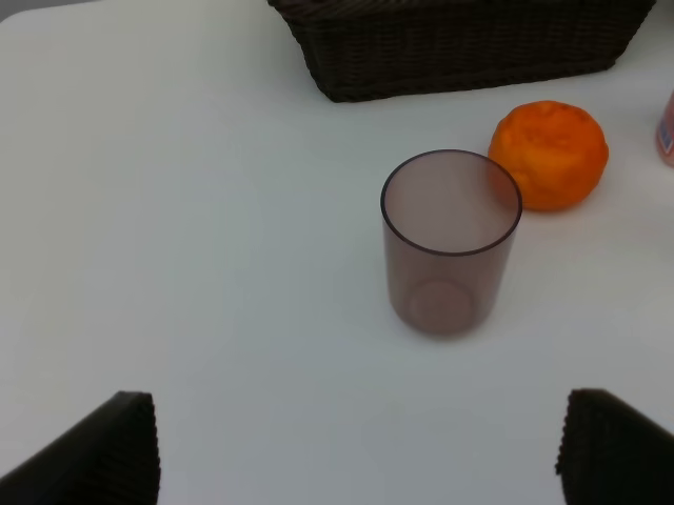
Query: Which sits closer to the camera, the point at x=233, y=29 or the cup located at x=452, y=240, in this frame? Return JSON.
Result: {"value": "cup located at x=452, y=240"}
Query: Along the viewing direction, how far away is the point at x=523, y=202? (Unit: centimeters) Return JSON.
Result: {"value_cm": 43.8}
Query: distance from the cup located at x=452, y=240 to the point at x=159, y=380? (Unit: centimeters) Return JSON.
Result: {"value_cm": 19.8}
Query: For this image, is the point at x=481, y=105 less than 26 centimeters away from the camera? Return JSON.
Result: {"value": false}
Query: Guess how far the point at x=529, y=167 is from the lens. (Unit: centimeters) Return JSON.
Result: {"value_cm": 41.7}
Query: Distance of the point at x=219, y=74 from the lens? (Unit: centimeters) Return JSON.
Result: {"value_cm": 54.7}
